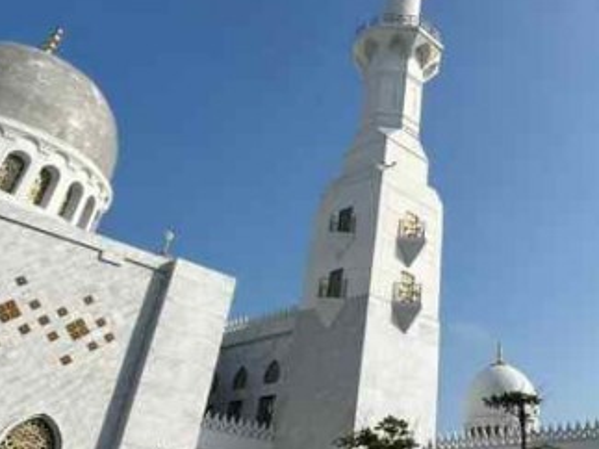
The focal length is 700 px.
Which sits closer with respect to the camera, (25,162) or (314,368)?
(25,162)

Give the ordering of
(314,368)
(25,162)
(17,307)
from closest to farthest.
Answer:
(17,307) < (25,162) < (314,368)

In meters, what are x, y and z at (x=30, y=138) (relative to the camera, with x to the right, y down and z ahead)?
(-6.92, -2.42, 20.22)

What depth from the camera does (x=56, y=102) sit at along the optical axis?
21.3 m

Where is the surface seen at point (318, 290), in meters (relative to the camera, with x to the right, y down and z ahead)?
(0.85, 2.18, 24.67)

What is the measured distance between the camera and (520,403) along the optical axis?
16.3 meters

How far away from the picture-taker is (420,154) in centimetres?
2610

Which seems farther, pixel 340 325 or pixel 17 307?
pixel 340 325

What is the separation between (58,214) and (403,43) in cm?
1415

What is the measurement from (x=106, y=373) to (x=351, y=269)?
955 cm

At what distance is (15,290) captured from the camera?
1579cm

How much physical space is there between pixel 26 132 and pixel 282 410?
38.7 feet

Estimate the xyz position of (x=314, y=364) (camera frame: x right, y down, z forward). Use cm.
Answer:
(72, 452, 2389)

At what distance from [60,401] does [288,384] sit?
10159 mm

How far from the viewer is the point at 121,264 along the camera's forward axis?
57.2 feet

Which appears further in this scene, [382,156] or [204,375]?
[382,156]

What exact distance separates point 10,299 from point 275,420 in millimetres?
11530

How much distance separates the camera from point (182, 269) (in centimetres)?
1805

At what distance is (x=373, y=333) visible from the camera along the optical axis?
22.6 metres

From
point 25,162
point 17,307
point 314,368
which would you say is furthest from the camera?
point 314,368

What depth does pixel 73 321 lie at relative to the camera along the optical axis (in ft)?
53.5

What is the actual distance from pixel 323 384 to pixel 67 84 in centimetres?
1211

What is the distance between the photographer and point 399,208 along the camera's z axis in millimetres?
24326
